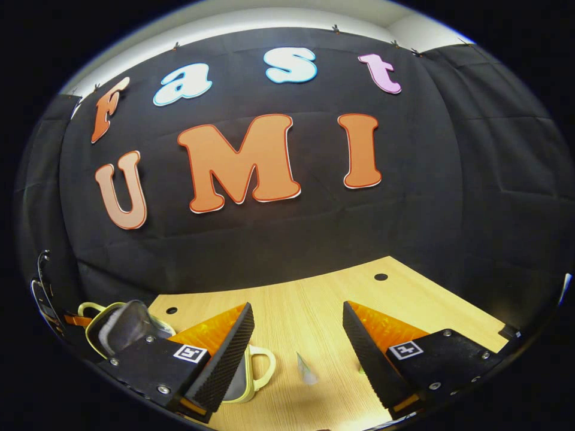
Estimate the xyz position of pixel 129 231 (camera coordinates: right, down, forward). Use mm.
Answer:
(-609, 65, 553)

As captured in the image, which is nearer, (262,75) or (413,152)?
(262,75)

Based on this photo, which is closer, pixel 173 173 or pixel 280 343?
pixel 280 343

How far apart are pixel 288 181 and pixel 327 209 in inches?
6.79

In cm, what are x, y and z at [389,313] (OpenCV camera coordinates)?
(29.9, 32.7, 44.0)

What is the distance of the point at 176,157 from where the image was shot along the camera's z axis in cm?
50.9

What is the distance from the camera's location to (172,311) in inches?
22.16

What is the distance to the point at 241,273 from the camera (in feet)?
2.233

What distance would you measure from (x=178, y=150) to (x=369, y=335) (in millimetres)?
652

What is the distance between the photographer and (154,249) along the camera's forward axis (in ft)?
1.940

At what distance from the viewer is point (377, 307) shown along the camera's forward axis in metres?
0.485

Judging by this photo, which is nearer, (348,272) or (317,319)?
(317,319)

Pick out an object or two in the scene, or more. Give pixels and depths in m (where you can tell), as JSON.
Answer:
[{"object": "table", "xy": [315, 296], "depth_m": 0.608}, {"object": "tube", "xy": [305, 369]}, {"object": "suitcase", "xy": [127, 323]}]

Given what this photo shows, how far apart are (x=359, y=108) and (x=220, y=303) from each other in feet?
3.101

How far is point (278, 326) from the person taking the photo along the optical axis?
0.482 metres

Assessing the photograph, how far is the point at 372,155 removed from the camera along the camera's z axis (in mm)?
605

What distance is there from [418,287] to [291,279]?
1.602ft

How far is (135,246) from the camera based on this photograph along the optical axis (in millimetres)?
574
